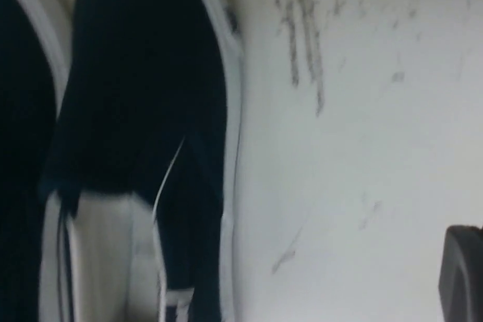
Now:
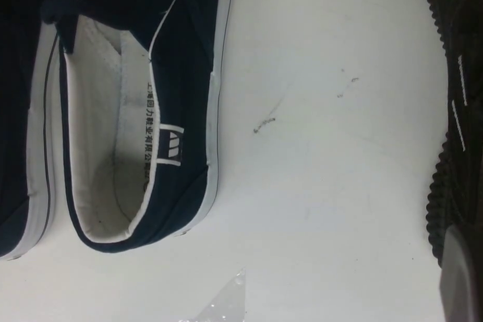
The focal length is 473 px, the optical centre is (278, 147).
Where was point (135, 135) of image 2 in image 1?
[148, 286]
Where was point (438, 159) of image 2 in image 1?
hidden
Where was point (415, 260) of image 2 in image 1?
out of view
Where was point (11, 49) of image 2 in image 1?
[17, 210]
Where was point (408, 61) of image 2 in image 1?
[435, 184]
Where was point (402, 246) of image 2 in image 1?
out of view
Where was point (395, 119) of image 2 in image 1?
[428, 249]
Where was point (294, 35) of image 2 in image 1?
[309, 163]
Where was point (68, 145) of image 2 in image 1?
[74, 318]
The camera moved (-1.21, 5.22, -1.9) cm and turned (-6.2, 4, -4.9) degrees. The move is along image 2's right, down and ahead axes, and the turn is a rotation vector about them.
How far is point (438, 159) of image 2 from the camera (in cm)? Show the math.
Match in image 1: hidden, so can't triangulate
Depth by eye ≈ 29.5 cm
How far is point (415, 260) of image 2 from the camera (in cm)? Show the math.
Match in image 1: out of view, so can't triangulate
Depth by eye ≈ 29.9 cm
